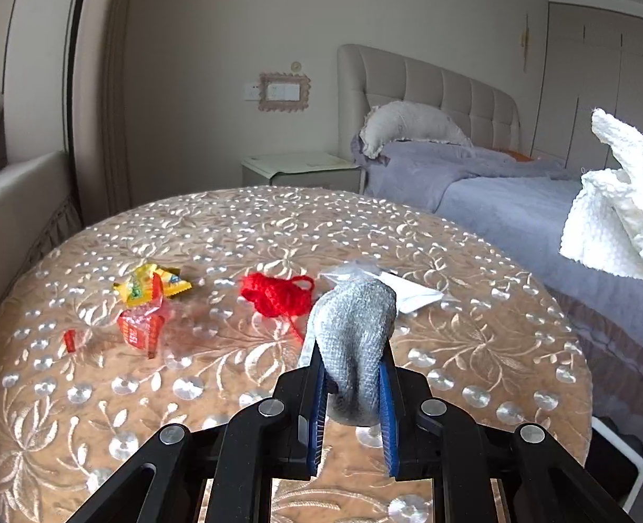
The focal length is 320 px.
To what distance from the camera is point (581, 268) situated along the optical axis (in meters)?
0.712

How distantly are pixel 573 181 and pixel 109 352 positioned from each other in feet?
8.670

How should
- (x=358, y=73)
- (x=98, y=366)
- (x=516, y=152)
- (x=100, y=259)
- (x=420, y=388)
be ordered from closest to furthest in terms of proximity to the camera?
(x=420, y=388) → (x=98, y=366) → (x=100, y=259) → (x=358, y=73) → (x=516, y=152)

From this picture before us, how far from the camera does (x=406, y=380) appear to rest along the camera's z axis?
9.1 centimetres

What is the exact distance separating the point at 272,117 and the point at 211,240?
1.238 meters

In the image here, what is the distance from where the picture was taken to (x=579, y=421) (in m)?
0.184

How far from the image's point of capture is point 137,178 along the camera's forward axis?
50.20 inches

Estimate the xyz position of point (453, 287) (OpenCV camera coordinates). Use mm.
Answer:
(164, 32, 379)

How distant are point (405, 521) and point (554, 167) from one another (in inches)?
105.28

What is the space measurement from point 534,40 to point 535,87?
1.748 feet

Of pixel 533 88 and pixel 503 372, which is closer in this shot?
pixel 503 372

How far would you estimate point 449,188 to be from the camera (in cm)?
112.6

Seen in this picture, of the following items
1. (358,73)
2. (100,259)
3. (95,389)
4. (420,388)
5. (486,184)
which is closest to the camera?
(420,388)

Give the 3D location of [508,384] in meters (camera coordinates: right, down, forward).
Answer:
(0.162, 0.108, 0.235)

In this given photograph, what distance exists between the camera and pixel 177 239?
459 mm

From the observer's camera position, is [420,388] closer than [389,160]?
Yes

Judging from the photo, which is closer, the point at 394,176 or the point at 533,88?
the point at 394,176

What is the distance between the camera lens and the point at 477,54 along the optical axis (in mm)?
1905

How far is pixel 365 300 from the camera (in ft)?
0.347

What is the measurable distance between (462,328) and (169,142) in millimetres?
1426

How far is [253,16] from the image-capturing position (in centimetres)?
117.9

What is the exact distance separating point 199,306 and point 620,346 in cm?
102.8

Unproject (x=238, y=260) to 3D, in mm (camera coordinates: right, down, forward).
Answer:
(-107, -2, 410)
